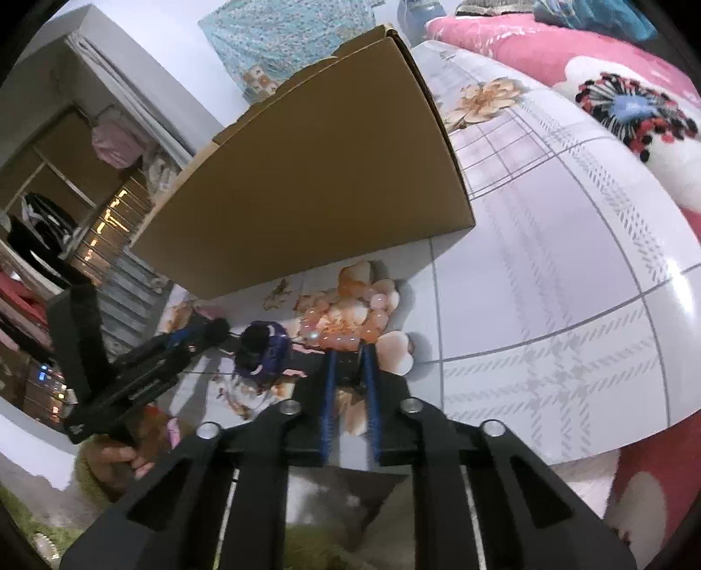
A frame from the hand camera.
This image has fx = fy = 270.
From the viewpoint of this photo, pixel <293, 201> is 14.2 centimeters away.
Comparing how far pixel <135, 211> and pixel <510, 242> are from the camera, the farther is pixel <135, 211>.
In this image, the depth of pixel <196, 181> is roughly 12.8 centimeters.
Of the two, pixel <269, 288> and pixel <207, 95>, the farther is pixel <207, 95>.
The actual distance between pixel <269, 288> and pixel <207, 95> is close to 196.8 centimeters.
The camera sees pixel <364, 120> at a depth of 9.5 centimeters.
